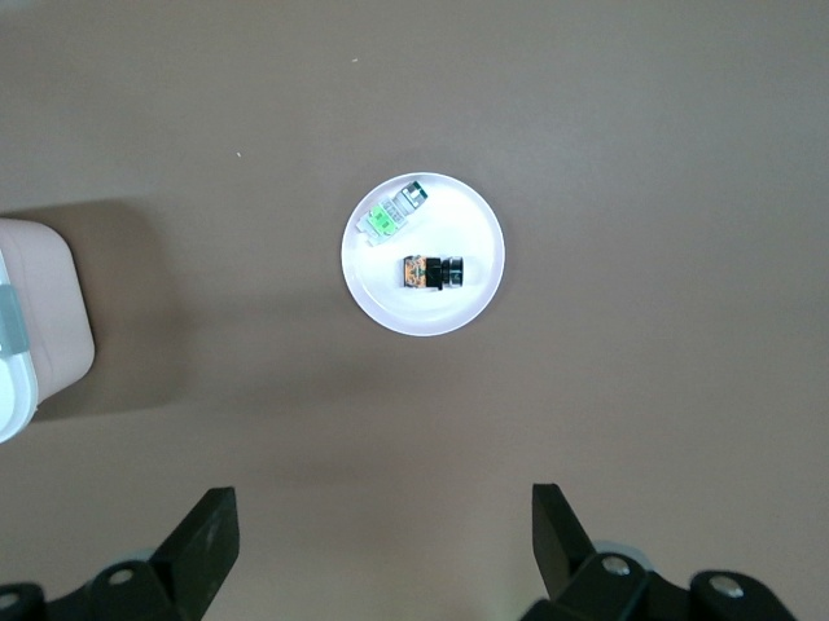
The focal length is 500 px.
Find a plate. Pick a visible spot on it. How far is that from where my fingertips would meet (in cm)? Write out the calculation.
Where the fingertips would meet: pixel (384, 494), depth ≈ 16.4 cm
Plate: pixel (456, 225), depth ≈ 57.0 cm
Ahead = object depth - fingertip depth = 57.0 - 16.4 = 40.6 cm
Right of the fingertips ≈ 5.5 cm
Down from the fingertips ≈ -15.8 cm
Distance = √(ahead² + right² + down²) = √(40.6² + 5.5² + (-15.8)²) = 43.9 cm
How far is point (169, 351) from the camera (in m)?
0.611
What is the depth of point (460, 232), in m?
0.571
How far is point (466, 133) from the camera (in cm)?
55.8
